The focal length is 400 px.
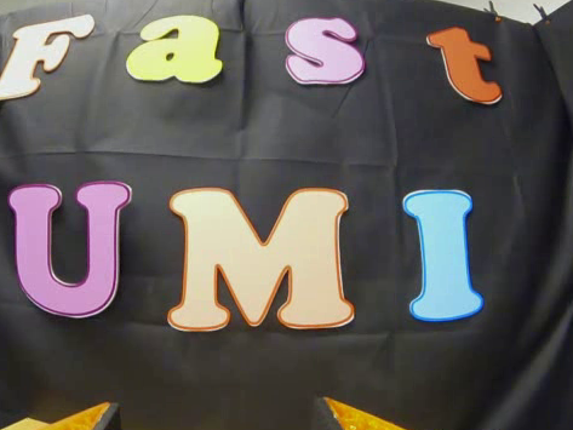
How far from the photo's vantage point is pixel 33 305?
2.184 feet

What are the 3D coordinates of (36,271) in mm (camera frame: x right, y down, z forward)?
(-517, 132, 678)

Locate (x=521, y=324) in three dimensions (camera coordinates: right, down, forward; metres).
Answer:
(0.572, 0.275, 0.765)

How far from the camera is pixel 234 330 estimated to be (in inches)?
27.98

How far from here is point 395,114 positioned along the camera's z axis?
869 mm

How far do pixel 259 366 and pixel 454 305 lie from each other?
1.413 ft

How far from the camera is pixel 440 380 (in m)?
0.714

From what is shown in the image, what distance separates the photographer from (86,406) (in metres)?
0.652

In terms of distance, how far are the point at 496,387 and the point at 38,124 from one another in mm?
1299

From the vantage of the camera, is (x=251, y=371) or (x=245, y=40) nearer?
(x=251, y=371)

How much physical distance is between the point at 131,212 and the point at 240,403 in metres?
0.495

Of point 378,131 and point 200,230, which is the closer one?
point 200,230

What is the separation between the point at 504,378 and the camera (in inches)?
29.14

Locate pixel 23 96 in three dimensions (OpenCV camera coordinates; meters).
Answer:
(-0.654, -0.364, 0.782)

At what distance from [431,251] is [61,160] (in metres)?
0.832

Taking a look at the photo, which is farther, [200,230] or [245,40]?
[245,40]

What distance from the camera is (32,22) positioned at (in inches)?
34.47

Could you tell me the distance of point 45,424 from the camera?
2.058 ft

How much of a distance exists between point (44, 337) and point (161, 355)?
26.5 centimetres

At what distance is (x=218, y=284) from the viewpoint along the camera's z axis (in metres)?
0.728

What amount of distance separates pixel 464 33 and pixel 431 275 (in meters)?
0.813
